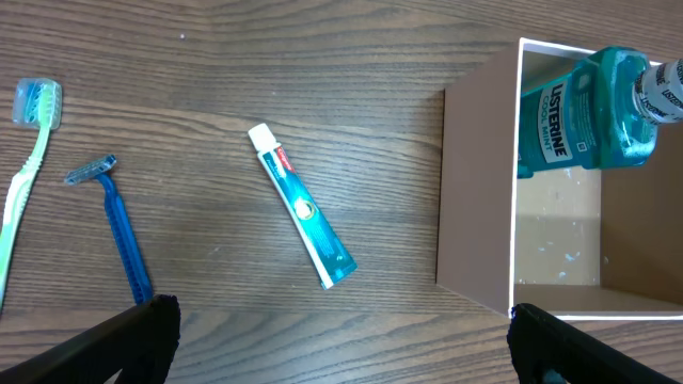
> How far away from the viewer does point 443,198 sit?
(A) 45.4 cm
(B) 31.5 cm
B
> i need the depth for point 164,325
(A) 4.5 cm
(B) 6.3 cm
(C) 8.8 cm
C
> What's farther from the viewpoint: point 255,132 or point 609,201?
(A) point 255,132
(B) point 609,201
B
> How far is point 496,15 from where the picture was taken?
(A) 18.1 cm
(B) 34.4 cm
B
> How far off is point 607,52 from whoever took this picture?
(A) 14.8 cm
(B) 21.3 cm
B
